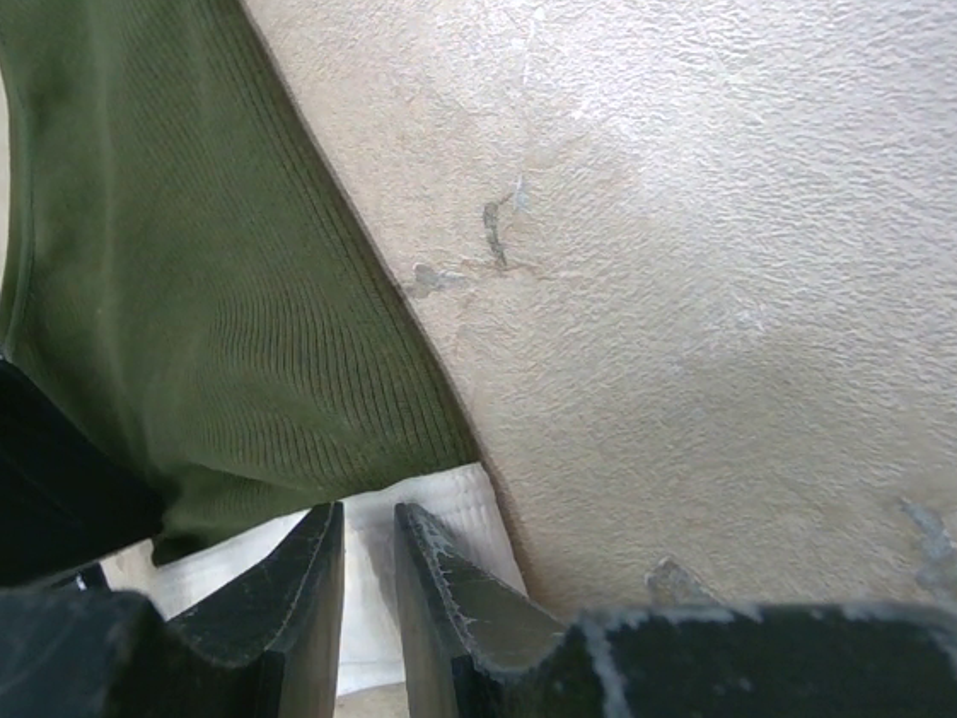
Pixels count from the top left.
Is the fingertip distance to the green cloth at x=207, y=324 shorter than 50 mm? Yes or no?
no

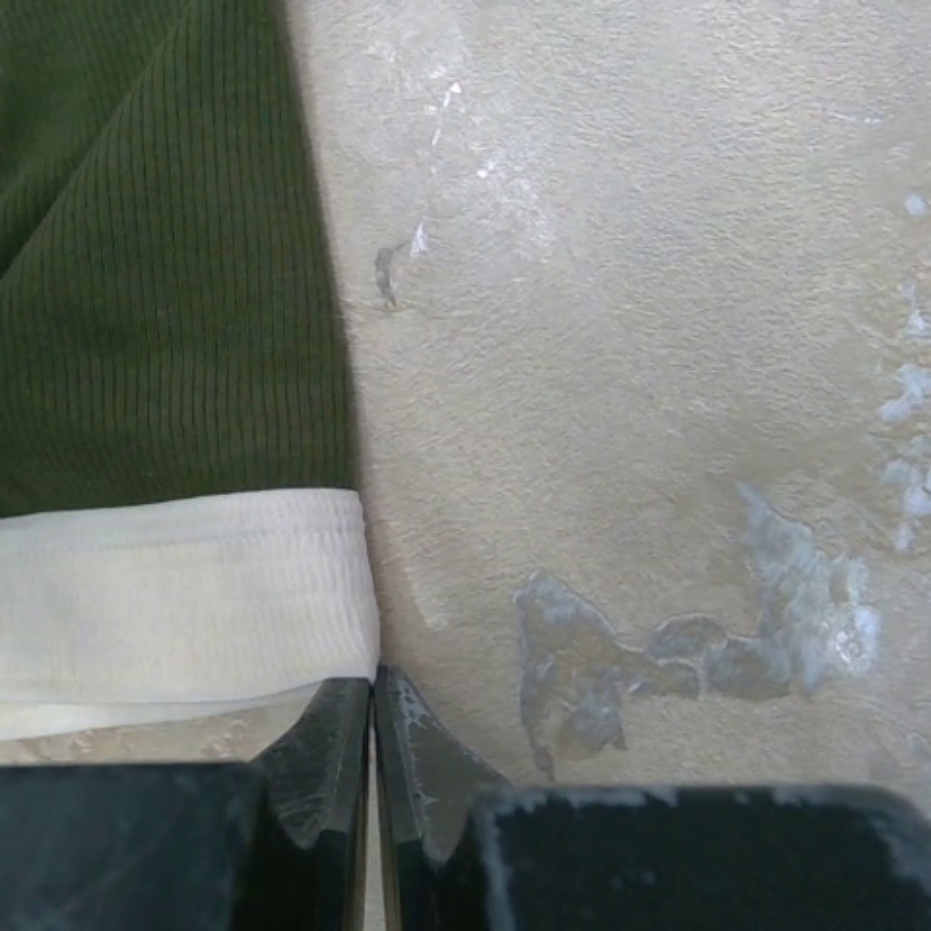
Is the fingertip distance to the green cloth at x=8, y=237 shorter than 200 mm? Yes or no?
yes

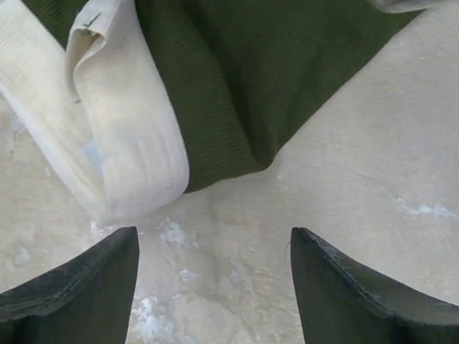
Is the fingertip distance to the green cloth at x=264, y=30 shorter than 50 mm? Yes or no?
no

